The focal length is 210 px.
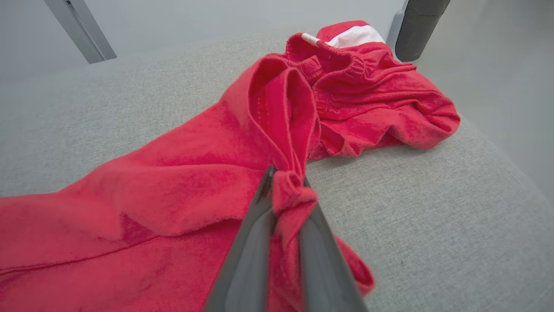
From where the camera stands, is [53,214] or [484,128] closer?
[53,214]

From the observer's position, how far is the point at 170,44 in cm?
60.6

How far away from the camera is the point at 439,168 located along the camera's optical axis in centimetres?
18.8

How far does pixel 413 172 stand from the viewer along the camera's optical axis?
0.186 m

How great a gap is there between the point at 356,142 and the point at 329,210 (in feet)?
0.199

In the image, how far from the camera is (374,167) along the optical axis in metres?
0.187

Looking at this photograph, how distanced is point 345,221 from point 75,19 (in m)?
0.744

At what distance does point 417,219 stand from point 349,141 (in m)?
0.078

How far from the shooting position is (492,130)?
0.755m

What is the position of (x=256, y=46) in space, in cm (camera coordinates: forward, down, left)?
(32.8, -16.7, 3.3)

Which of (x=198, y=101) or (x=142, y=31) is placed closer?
(x=198, y=101)

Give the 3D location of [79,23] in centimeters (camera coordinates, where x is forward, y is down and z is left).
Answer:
(50.2, -32.6, 49.1)

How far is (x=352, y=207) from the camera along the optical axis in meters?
0.163

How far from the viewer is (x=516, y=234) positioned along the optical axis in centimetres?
15.4

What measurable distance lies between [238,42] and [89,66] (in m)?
0.230

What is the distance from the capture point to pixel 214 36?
2.051 feet

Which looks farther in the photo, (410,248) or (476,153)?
(476,153)
